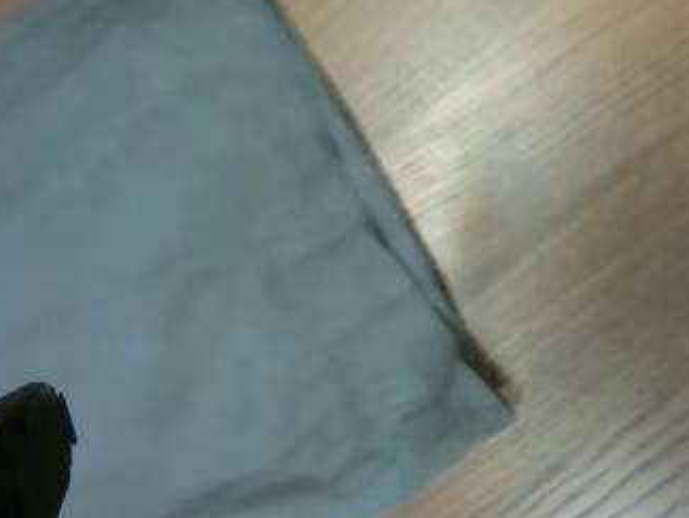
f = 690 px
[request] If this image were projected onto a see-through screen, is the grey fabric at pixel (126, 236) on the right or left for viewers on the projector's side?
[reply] left
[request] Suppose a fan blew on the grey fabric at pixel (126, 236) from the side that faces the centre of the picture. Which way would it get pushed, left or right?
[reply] left
